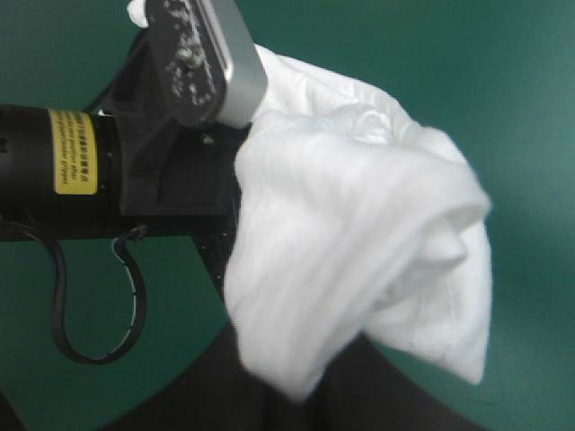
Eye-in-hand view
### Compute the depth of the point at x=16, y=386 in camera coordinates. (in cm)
~47.5cm

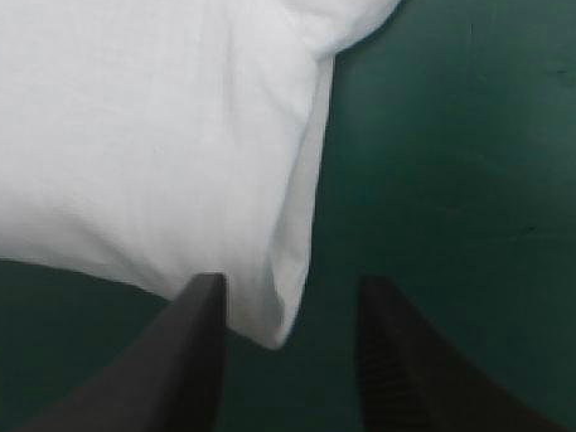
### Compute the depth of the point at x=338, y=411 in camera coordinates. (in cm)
~18.8cm

